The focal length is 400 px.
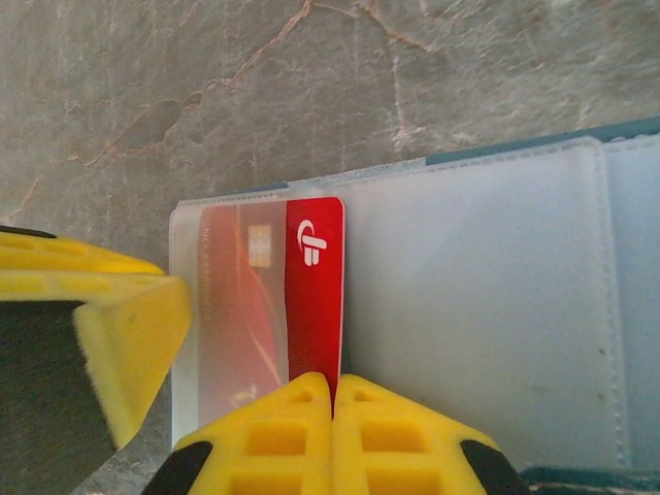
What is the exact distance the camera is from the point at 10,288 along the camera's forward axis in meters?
0.078

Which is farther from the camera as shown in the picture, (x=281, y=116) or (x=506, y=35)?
(x=281, y=116)

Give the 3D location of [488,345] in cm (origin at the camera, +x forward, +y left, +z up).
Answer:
(7.9, -3.0, -2.0)

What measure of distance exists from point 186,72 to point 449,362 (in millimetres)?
135

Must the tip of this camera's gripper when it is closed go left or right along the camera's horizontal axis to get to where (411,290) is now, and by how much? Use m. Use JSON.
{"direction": "right", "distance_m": 0.017}

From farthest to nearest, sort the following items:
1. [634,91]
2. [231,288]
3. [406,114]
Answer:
[231,288], [406,114], [634,91]

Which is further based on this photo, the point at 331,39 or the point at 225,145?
the point at 225,145

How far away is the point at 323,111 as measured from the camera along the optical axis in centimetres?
10.9

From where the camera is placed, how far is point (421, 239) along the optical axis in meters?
0.089

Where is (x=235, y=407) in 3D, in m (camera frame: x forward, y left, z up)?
(0.116, 0.029, -0.047)

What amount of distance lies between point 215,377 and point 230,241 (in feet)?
0.140

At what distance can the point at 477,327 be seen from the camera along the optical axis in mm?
81

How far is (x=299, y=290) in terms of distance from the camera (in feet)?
0.314

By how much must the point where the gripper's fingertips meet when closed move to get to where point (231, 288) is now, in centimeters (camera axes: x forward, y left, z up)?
(2.1, 3.0, 2.3)

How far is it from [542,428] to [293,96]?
0.331 feet

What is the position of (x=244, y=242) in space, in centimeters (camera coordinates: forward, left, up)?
(11.1, 2.4, 0.0)

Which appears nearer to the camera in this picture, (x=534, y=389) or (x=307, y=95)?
(x=534, y=389)

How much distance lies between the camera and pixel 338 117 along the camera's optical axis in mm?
106

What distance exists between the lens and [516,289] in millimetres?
76

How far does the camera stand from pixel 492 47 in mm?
83

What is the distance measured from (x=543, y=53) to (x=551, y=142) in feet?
0.058

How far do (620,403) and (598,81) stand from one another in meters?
0.056

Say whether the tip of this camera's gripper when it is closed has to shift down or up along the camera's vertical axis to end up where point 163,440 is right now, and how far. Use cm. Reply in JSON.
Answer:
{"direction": "down", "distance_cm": 4.2}

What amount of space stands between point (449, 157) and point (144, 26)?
0.492 ft

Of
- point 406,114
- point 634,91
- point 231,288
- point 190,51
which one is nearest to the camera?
point 634,91

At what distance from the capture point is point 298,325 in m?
0.096

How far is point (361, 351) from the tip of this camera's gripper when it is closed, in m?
0.012
